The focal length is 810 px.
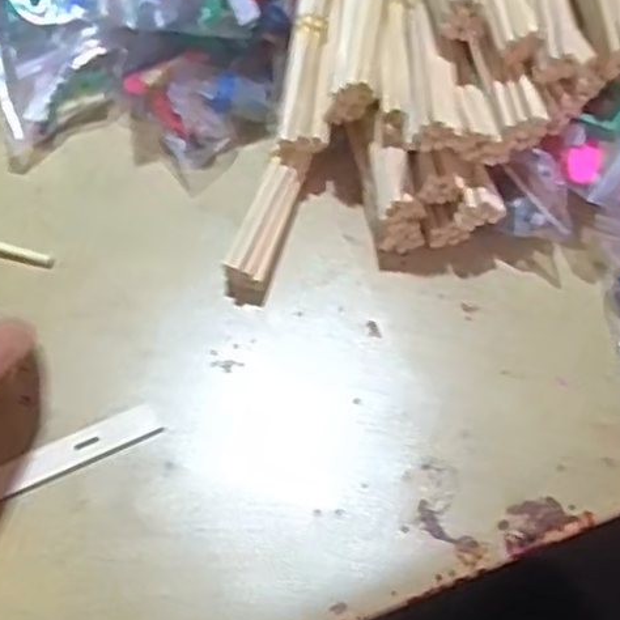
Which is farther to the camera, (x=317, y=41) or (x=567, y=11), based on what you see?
(x=317, y=41)

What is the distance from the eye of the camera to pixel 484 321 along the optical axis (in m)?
0.395

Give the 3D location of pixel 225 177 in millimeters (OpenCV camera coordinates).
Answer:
(-44, -68, 436)

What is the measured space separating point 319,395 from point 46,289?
0.470ft

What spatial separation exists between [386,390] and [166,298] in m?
0.117

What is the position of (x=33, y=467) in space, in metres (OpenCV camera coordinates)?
(-0.123, 0.070, 0.355)

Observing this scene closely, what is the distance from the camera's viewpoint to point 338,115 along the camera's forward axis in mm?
412

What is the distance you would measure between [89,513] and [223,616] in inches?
2.96

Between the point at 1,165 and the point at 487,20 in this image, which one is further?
the point at 1,165

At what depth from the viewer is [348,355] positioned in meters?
0.386

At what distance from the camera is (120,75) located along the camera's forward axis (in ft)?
1.474

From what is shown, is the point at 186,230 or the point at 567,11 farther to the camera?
the point at 186,230

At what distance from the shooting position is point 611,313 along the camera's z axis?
39.8 cm

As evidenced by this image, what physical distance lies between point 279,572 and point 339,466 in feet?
0.179

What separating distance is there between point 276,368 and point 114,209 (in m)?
0.123

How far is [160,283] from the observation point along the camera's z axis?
15.91 inches

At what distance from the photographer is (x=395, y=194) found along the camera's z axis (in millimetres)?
384

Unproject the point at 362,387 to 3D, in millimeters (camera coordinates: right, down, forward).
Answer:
(25, 37, 378)

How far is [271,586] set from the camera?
33.1cm

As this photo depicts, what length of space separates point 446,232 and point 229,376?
0.421ft

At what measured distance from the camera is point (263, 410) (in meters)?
0.372
